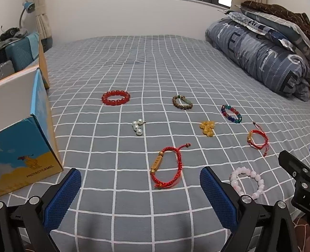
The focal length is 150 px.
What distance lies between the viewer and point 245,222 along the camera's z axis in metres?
0.05

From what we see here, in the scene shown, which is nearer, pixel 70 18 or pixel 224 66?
pixel 224 66

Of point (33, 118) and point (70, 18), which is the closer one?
point (33, 118)

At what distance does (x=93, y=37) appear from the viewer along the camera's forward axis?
1013 mm

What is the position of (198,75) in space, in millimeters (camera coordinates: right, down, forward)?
(189, -213, 585)

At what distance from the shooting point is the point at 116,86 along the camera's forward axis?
0.44 meters

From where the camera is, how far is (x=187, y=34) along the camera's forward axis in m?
1.09

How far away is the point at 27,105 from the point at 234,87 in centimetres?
70.6

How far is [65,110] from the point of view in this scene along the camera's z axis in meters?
0.32

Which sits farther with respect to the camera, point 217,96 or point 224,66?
point 224,66

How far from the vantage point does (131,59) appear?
0.70 m

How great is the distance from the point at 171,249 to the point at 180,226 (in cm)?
3.2

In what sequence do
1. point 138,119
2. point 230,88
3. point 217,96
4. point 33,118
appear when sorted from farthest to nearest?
point 230,88
point 217,96
point 138,119
point 33,118

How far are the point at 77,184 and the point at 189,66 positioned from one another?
711 millimetres

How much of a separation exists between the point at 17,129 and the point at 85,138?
0.480 ft

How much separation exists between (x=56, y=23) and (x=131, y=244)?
1.55m

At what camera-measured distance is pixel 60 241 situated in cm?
11.4

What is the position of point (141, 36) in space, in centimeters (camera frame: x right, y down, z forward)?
(-9.2, -73.7, 105.4)

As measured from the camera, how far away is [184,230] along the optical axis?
0.15 m

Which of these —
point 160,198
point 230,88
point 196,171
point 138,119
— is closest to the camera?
point 160,198

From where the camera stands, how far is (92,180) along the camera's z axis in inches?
7.65

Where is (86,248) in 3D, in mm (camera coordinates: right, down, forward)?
(-79, 149, 117)

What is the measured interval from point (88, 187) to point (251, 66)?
3.039 ft
